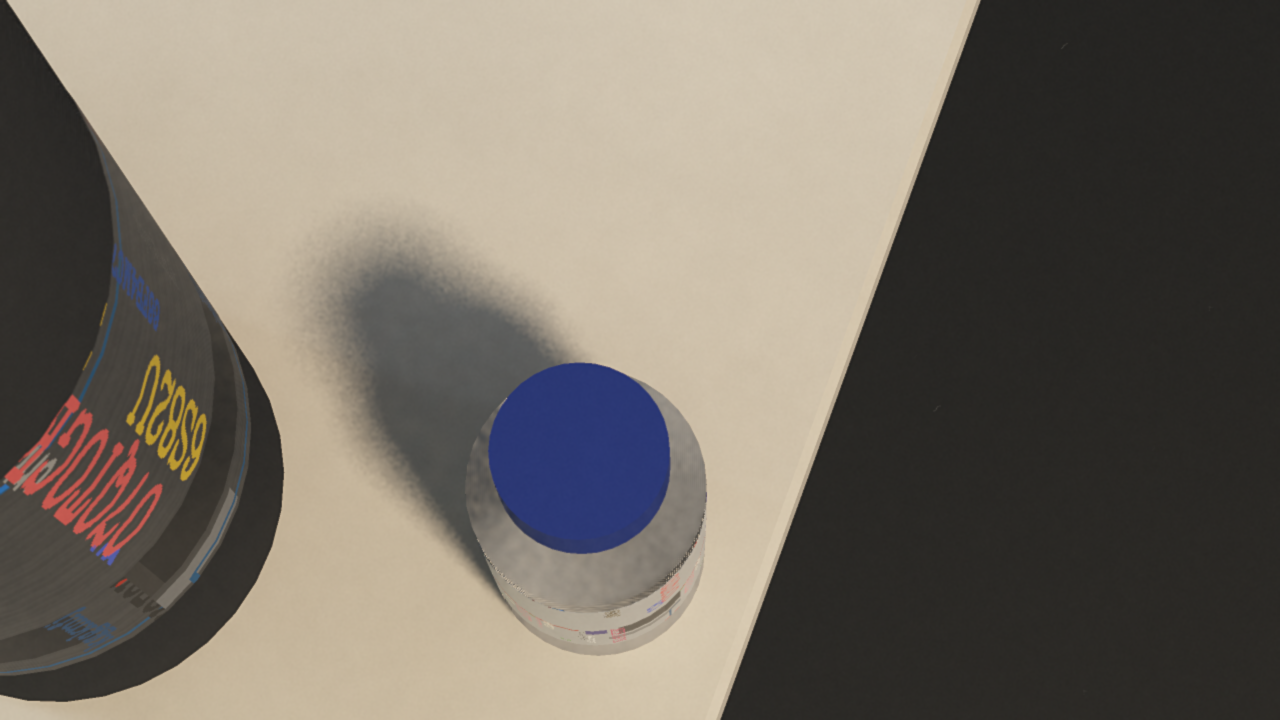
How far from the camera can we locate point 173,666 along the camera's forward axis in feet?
1.63

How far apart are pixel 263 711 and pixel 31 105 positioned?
207mm

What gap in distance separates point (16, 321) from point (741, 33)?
0.24 m

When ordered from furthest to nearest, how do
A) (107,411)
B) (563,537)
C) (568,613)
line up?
(568,613) → (563,537) → (107,411)

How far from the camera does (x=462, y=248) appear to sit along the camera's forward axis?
1.701ft

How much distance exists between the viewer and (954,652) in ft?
4.26

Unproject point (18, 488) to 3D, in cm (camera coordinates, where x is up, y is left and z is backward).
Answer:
(-1.8, 8.8, -35.6)

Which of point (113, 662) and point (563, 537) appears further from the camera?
point (113, 662)

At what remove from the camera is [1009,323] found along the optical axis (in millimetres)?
1343

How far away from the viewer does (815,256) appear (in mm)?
516

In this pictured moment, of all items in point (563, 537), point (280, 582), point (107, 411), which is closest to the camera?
point (107, 411)

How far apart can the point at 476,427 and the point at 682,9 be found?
10.0 cm

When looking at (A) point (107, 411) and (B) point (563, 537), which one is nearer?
(A) point (107, 411)

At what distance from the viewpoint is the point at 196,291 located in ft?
1.43

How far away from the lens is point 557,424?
0.41 metres

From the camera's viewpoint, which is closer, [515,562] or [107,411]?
[107,411]

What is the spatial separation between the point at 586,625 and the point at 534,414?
58 millimetres

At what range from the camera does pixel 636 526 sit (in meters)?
0.42

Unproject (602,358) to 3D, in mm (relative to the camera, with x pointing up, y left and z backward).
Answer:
(0, 8, -512)

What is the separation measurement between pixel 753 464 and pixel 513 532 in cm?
9.0

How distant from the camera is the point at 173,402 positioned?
403 mm

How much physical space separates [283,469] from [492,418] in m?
0.08

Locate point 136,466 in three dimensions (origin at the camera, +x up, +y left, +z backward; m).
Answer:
(-0.017, 0.079, -0.394)
